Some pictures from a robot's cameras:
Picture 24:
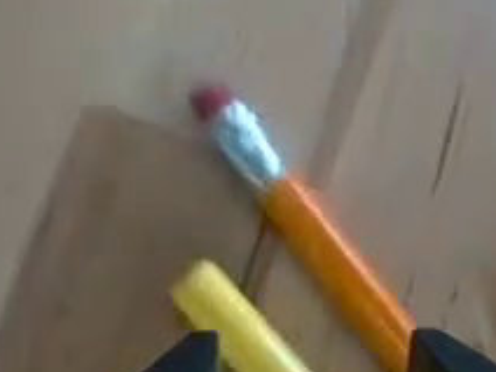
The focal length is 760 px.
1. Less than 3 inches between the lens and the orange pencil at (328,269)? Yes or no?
No
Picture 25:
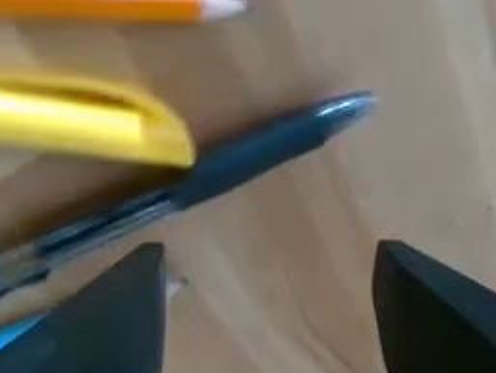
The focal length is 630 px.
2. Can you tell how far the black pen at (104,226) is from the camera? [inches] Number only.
5.8
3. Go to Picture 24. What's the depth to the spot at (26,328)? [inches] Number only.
4.9
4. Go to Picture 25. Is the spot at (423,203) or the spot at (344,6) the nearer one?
spot at (344,6)
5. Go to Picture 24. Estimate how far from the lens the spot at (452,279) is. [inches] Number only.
5.1
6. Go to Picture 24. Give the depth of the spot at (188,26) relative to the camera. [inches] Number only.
5.2
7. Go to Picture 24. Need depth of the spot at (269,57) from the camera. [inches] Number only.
5.2
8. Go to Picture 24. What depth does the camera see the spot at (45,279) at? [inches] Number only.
5.0
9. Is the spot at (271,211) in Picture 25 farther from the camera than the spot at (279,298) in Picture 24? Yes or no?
Yes
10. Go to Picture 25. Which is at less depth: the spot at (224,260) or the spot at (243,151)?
spot at (243,151)
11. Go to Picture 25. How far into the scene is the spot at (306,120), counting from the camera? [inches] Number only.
5.9
